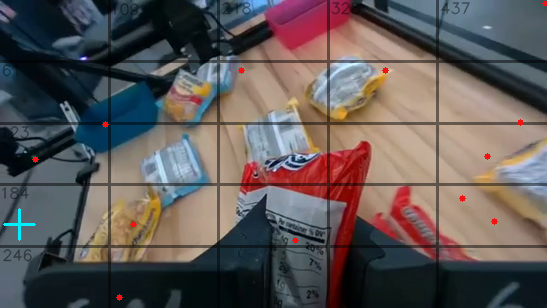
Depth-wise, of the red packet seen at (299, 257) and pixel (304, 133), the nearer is the red packet seen at (299, 257).
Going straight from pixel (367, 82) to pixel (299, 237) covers 17 inches.
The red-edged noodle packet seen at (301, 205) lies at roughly 3 inches from the camera.
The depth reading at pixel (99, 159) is 26 inches.
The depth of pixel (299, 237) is 3 inches.
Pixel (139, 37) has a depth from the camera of 40 inches.
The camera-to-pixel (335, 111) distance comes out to 17 inches.
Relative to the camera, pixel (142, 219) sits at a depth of 17 inches.
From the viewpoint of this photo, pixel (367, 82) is 18 inches away.
